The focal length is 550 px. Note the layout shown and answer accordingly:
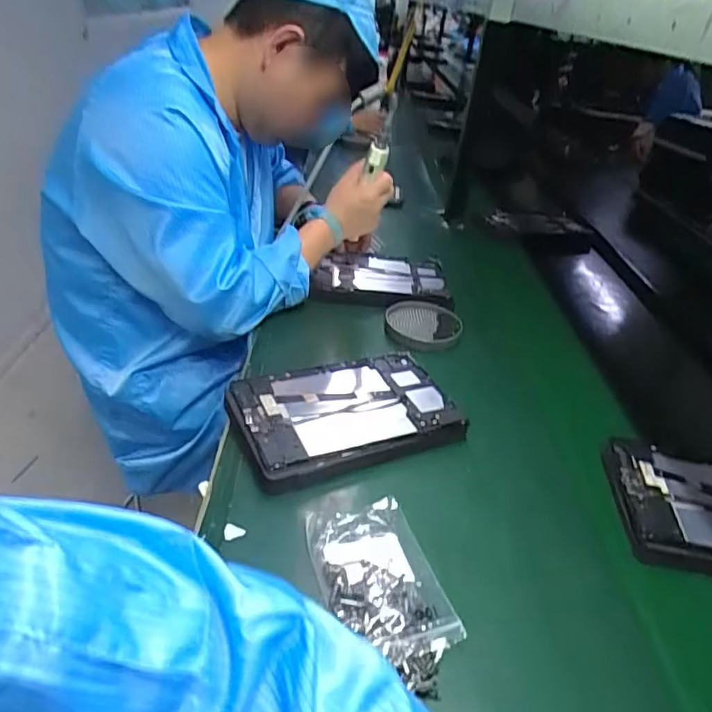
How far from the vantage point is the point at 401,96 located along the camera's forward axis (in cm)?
225.7

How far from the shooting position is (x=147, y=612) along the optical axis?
0.800ft

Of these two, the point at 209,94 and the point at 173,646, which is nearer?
the point at 173,646

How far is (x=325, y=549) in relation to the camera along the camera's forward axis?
19.58 inches

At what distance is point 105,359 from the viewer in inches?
34.39

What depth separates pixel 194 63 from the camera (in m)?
0.76

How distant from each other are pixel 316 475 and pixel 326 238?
453mm

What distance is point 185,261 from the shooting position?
0.72m

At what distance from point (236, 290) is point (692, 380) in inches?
42.49

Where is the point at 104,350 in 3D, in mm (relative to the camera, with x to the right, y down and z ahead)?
(-393, -8, 867)

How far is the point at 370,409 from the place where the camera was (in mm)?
644

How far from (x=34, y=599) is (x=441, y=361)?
646 mm

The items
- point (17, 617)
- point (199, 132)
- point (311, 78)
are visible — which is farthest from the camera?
point (311, 78)

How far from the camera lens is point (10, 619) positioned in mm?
203

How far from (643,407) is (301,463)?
3.477 ft

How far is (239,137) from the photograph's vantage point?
0.85 meters

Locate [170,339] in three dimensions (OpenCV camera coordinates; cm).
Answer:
(-28.5, -2.5, 85.2)

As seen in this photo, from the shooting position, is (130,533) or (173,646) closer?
(173,646)

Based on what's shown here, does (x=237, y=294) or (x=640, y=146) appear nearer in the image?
(x=237, y=294)

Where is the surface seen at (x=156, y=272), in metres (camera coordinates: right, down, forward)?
(-0.268, -0.112, 0.745)

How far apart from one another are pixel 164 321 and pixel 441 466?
1.544 ft

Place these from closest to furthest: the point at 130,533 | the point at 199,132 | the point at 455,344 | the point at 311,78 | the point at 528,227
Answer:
the point at 130,533 → the point at 199,132 → the point at 455,344 → the point at 311,78 → the point at 528,227

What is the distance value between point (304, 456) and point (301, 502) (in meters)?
0.04
